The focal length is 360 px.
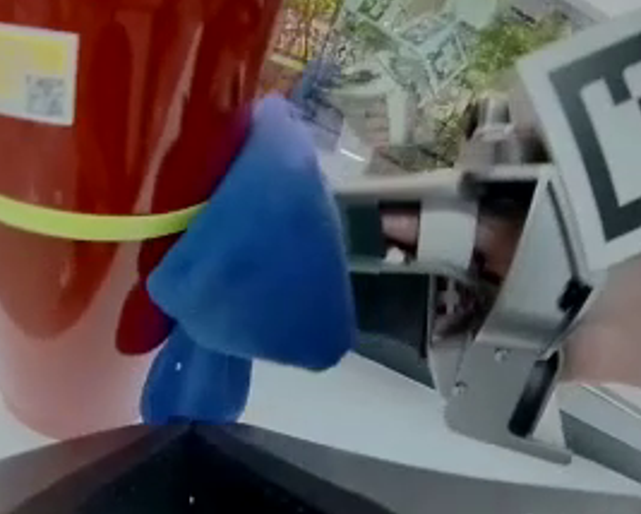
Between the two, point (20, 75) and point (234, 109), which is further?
point (234, 109)

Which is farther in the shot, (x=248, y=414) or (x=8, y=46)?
(x=248, y=414)

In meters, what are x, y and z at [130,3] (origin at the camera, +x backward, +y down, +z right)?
(-0.059, -0.054, -0.035)

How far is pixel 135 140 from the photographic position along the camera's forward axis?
81 mm

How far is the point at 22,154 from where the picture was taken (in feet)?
0.225

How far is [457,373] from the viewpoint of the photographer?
14.8 cm

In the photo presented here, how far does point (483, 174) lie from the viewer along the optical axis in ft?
0.377

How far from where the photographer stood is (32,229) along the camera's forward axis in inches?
3.24

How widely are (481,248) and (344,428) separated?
0.237 metres

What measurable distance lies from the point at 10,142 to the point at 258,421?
271mm

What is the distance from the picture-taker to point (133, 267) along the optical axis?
0.358ft

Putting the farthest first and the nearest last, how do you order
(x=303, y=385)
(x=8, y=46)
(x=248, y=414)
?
(x=303, y=385) > (x=248, y=414) > (x=8, y=46)

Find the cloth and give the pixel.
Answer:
[260,253]

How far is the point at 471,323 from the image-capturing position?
5.76 inches

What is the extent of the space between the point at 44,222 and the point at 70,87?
0.042m

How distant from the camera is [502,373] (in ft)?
0.459

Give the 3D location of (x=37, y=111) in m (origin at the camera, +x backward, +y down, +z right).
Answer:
(-0.063, -0.035, -0.064)
